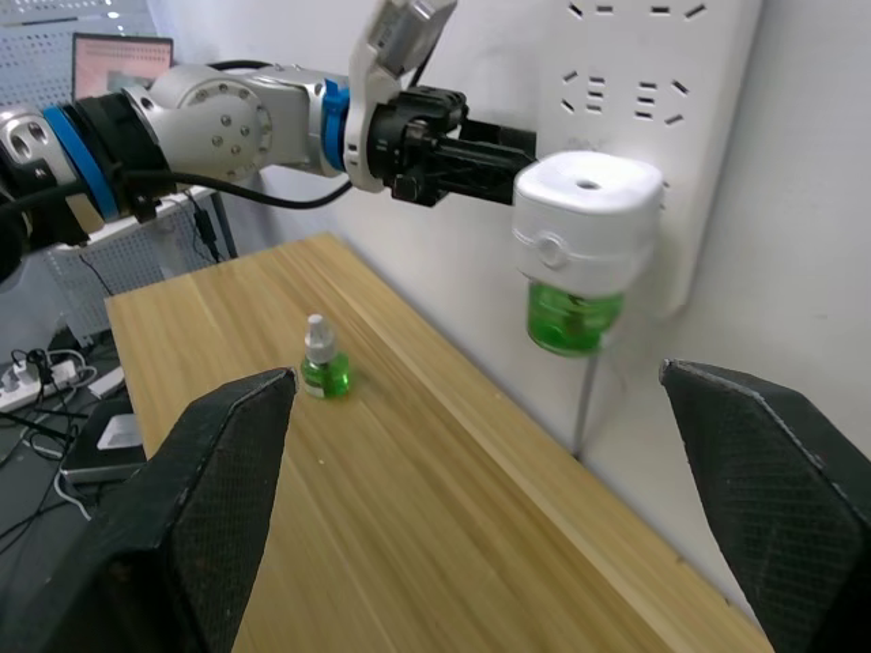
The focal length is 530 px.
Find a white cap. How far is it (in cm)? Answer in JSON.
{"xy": [321, 347], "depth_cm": 49.2}
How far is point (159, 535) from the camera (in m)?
0.057
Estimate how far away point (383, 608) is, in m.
0.350
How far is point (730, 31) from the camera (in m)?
0.189
